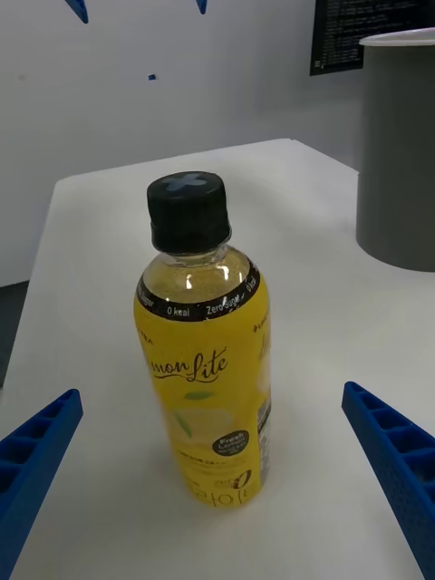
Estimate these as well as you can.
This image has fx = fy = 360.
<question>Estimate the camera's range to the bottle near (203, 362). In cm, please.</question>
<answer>14.5 cm</answer>
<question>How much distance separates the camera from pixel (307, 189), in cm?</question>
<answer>64.8 cm</answer>
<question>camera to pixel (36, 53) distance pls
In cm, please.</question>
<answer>133.5 cm</answer>
